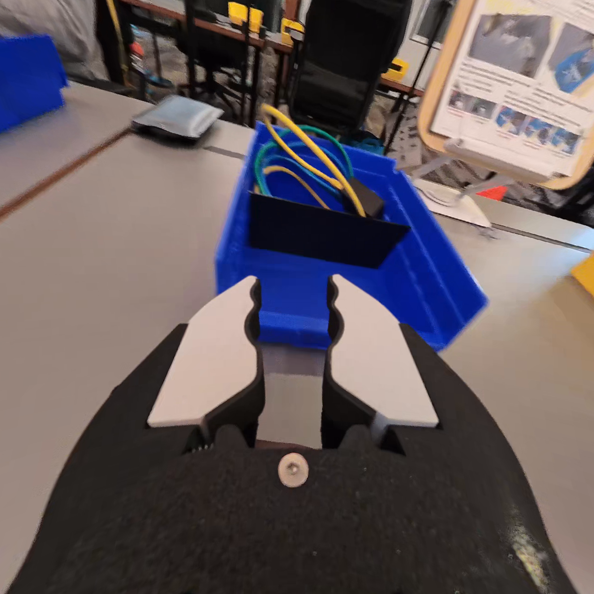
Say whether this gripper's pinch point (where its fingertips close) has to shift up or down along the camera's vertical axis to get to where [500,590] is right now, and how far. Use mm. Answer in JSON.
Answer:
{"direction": "down", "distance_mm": 52}

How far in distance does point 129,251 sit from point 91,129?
0.337m

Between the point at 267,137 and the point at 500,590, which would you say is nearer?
the point at 500,590

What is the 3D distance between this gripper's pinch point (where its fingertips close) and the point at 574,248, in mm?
827

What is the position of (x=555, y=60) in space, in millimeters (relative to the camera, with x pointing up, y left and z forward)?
(379, -416, 400)

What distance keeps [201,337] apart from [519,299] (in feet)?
1.650

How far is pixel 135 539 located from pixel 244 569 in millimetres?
19

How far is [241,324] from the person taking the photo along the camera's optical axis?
0.303 ft

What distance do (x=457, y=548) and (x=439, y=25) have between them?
6.726 feet

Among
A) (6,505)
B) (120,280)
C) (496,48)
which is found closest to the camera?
(6,505)

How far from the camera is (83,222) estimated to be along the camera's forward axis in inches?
11.28

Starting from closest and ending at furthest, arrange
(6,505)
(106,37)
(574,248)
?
(6,505), (574,248), (106,37)

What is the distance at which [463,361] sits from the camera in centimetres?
28.9

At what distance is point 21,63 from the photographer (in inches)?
14.70

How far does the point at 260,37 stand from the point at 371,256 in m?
2.194

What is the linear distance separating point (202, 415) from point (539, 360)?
42.7 cm

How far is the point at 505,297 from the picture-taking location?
0.397 metres

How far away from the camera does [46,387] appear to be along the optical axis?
17.8cm

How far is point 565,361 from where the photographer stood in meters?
0.331

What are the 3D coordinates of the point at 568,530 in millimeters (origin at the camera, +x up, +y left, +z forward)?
(-188, -218, 200)

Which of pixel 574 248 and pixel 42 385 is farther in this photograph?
pixel 574 248

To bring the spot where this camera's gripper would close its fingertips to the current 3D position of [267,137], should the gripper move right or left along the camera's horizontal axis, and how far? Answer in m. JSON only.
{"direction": "left", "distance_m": 0.040}

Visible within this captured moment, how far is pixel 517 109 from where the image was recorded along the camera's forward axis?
41.8 centimetres

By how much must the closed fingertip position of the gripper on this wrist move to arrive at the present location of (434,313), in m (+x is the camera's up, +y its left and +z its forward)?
(-0.026, -0.137, 0.103)

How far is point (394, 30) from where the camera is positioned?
4.263ft

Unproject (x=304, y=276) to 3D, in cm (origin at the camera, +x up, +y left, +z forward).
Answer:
(2.6, -1.0, 31.2)
